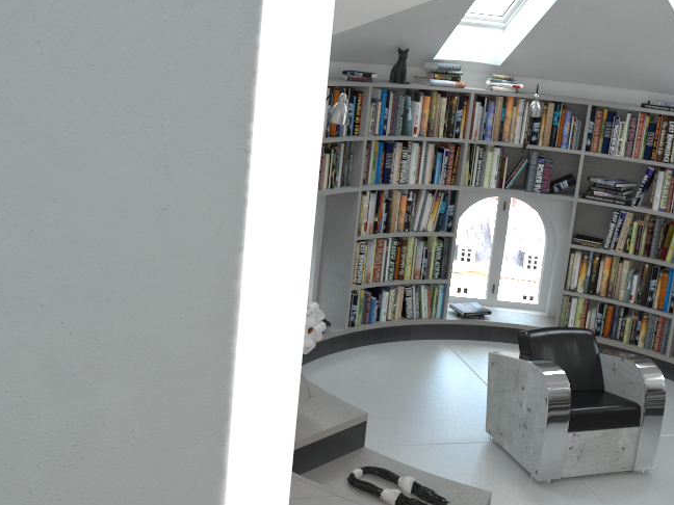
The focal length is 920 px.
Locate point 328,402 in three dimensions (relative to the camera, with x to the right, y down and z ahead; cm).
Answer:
(-4, 72, 444)

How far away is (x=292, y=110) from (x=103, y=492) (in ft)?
3.26

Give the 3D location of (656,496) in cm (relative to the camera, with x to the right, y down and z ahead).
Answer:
(184, 140, 528)

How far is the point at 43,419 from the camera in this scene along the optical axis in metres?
2.12

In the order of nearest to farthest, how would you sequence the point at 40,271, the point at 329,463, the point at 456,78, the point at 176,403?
the point at 40,271 → the point at 176,403 → the point at 329,463 → the point at 456,78

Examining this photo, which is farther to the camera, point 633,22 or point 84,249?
point 633,22

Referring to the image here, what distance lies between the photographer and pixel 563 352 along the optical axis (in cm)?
573

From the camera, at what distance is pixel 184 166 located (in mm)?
2046

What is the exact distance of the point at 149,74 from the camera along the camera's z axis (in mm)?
1975

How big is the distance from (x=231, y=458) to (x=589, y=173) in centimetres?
585

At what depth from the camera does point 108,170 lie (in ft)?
6.59

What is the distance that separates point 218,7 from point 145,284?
63cm

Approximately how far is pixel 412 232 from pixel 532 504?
2711 millimetres

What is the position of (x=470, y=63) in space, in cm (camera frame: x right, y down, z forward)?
(106, -150, 725)

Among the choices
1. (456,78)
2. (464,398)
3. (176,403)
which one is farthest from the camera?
(456,78)

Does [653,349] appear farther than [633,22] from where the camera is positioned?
Yes

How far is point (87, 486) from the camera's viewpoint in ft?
7.19

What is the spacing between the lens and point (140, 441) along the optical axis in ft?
7.20

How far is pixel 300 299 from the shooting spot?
2.19 m

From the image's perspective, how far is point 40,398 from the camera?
6.91ft

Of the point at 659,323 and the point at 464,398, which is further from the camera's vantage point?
the point at 659,323

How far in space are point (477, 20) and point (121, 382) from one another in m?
5.63

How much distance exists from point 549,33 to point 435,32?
0.87m
